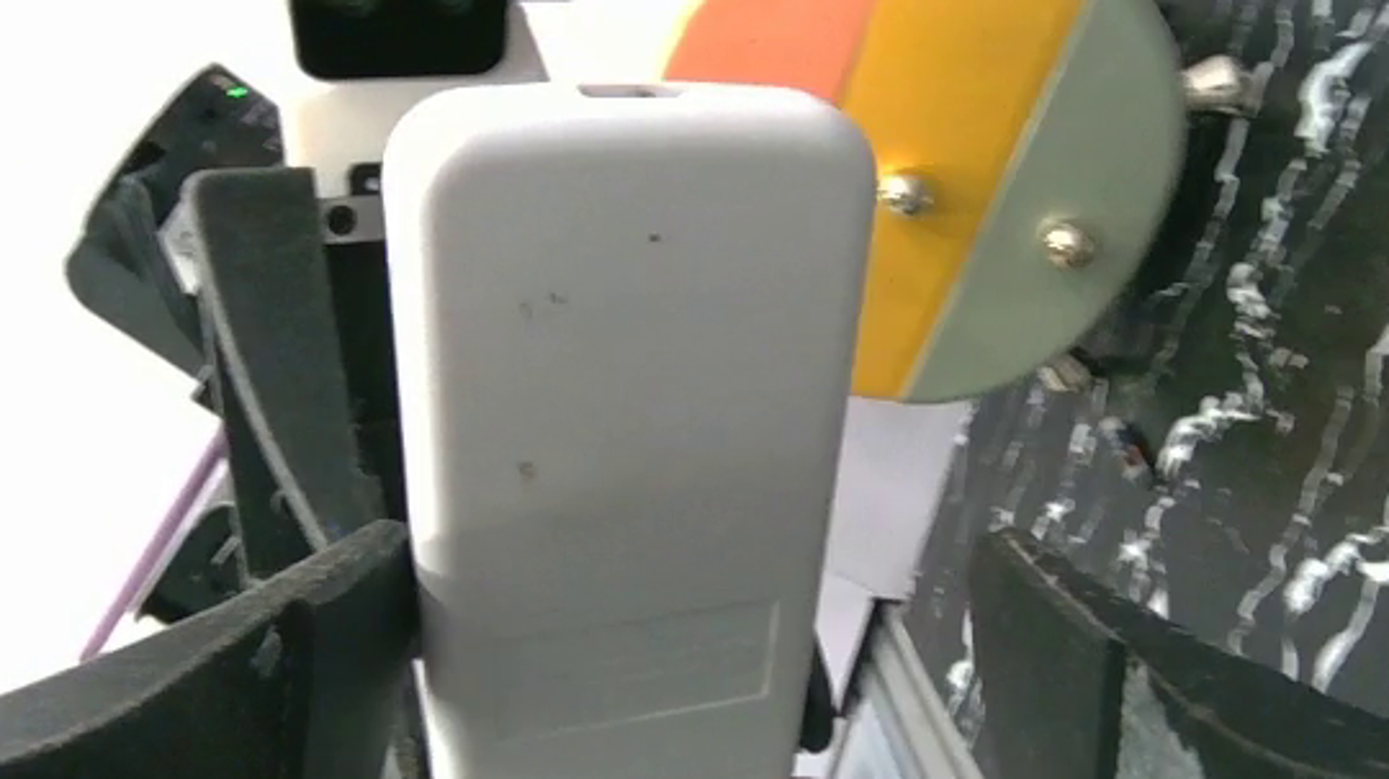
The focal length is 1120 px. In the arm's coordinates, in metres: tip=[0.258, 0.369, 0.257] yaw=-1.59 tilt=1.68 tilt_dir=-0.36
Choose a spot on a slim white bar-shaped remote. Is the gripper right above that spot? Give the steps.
Slim white bar-shaped remote: pixel (623, 219)
Where the gripper would land: (750, 564)
Error right in the picture ≈ 0.044 m, ignoring height (the point only appears left of the landing spot because of the viewpoint)
Error up in the picture ≈ -0.006 m, ignoring height (the point only appears above the landing spot because of the viewpoint)
Picture right, in the arm's axes = (cos(yaw), sin(yaw)) = (cos(-1.59), sin(-1.59)) = (-0.019, -1.000)
Picture up, in the arm's axes = (-sin(yaw), cos(yaw)) = (1.000, -0.019)
Move = error right × picture right + error up × picture up = 0.044 × (-0.019, -1.000) + (-0.006) × (1.000, -0.019) = (-0.007, -0.044) m
Goal = tip + move = (0.258, 0.369) + (-0.007, -0.044) = (0.251, 0.325) m
Length of the move = √((-0.007)² + (-0.044)²) = 0.045 m
Lined up (within 0.02 m)? 0.045 ≥ 0.02, so no
